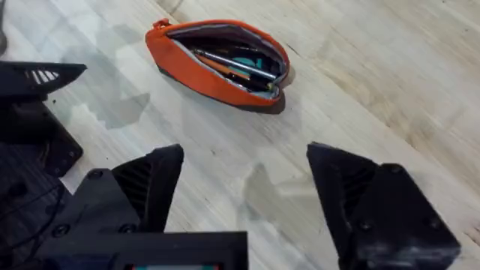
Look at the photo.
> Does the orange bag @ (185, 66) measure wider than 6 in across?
no
